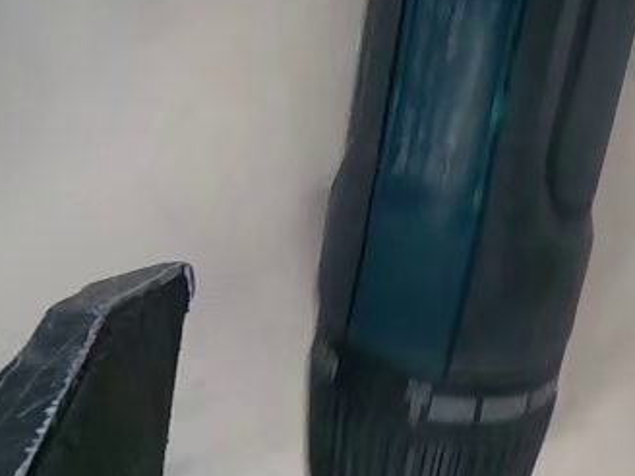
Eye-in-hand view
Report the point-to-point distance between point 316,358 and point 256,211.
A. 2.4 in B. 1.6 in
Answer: B
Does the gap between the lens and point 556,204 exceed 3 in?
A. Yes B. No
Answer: A
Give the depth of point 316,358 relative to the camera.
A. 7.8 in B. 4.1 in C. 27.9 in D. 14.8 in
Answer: B
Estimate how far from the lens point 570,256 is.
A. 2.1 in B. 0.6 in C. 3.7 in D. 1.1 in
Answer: C
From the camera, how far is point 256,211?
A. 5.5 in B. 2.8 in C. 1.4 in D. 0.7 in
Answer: A
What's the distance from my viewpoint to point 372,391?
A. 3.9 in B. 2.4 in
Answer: A
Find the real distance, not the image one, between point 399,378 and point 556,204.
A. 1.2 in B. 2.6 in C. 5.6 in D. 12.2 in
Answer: A
